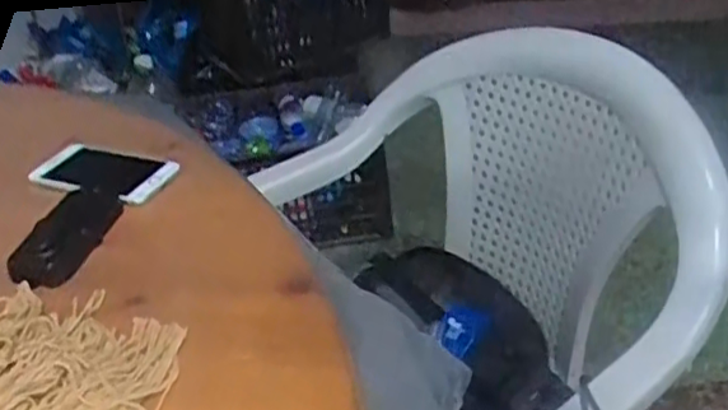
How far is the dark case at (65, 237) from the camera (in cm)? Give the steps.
Edges: (112, 191), (30, 287)
Real size across the line of sight ≈ 10.0 cm
Size in pixels = sqrt((112 - 30)^2 + (287 - 191)^2) = 126 px
Focal length ≈ 750 px
Depth = focal length * real size / size in pixels = 750 * 10.0 / 126 = 59.5 cm
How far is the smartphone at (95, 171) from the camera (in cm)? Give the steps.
Edges: (29, 179), (179, 165)
Real size across the line of sight ≈ 13.5 cm
Size in pixels = sqrt((179 - 29)^2 + (179 - 165)^2) = 151 px
Depth = focal length * real size / size in pixels = 750 * 13.5 / 151 = 67.1 cm
